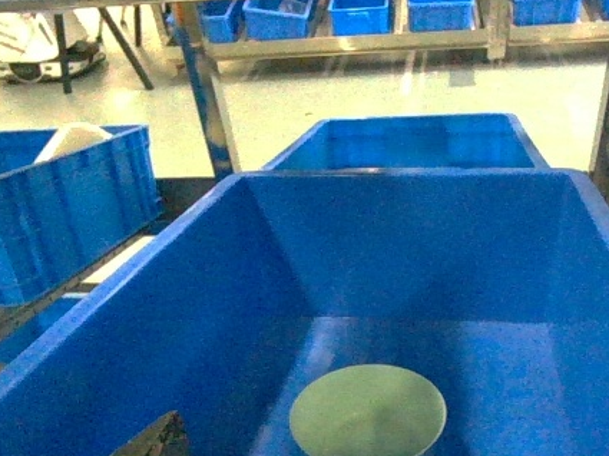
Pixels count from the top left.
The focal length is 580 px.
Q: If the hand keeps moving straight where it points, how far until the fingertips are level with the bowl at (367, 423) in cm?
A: 30.2 centimetres
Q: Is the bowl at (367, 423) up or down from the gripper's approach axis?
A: Down
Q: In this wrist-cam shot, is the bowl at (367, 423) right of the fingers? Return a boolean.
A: False
